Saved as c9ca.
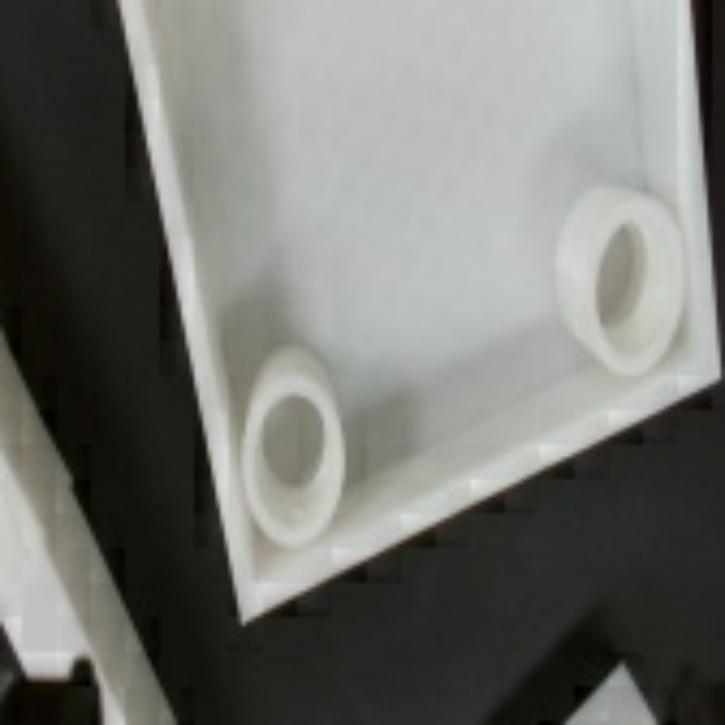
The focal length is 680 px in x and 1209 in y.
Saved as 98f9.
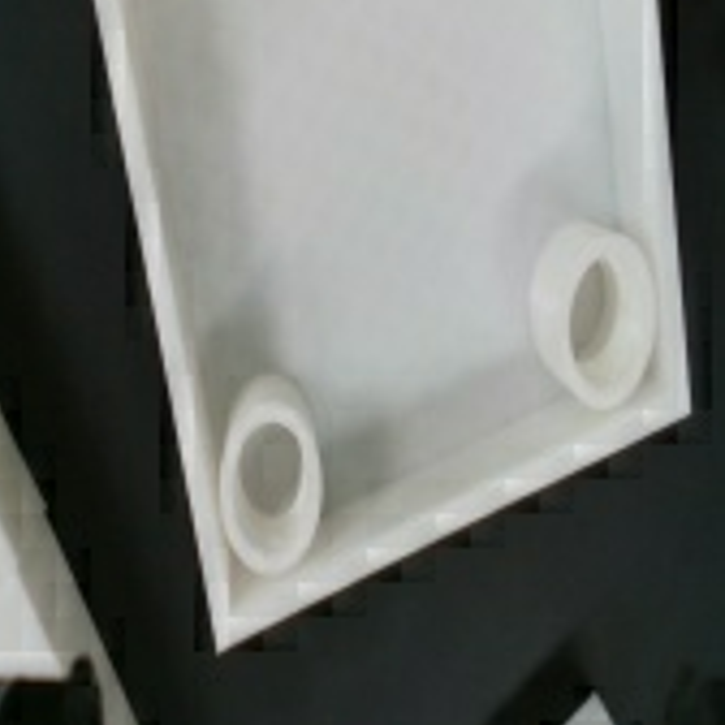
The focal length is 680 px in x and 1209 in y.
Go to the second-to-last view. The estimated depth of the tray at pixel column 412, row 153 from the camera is 9.1 inches.
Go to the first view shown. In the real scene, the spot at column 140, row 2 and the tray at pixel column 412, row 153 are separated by 3.6 inches, point to point.
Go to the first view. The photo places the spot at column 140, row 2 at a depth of 7.6 inches.
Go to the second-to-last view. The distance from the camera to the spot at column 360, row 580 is 9.9 inches.
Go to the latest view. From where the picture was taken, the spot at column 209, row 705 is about 9.7 inches away.
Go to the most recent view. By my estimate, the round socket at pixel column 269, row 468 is 9.3 inches from the camera.
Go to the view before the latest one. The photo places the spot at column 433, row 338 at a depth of 9.5 inches.
